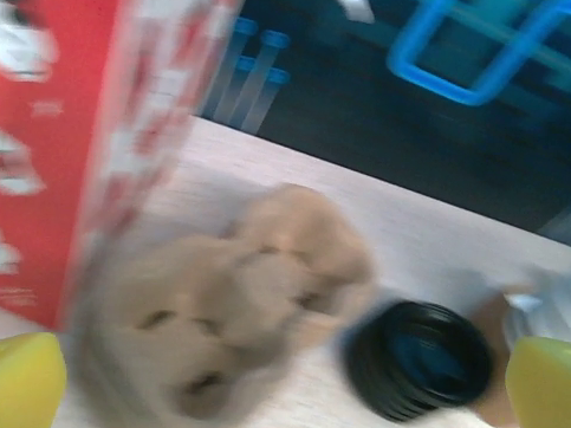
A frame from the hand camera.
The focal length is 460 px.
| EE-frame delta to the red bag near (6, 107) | left 127 millimetres, up 12 millimetres, forward 132 millimetres |
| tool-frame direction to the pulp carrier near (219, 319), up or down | down |
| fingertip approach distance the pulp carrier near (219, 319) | 153 millimetres |
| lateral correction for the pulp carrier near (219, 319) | left |
